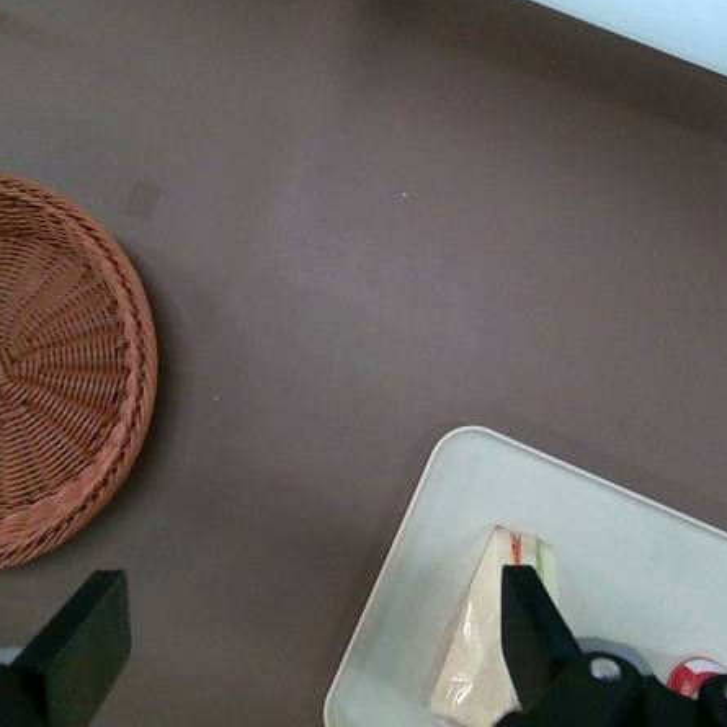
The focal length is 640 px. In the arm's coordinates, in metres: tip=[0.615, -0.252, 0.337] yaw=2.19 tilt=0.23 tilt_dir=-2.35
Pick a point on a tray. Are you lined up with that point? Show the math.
Tray: pixel (647, 549)
Where the gripper would land: (358, 437)
Offset right in the image ≈ 0.220 m
Offset up in the image ≈ -0.086 m
Image right, in the arm's axes = (cos(yaw), sin(yaw)) = (cos(2.19), sin(2.19)) = (-0.580, 0.814)
Image up, in the arm's axes = (-sin(yaw), cos(yaw)) = (-0.814, -0.580)
Move = offset right · image right + offset up · image up = 0.220 · (-0.580, 0.814) + (-0.086) · (-0.814, -0.580) = (-0.058, 0.229) m
Goal = tip + move = (0.615, -0.252) + (-0.058, 0.229) = (0.557, -0.023) m
Distance to move = √((-0.058)² + 0.229²) = 0.236 m
Lined up (within 0.02 m)? 0.236 ≥ 0.02, so no
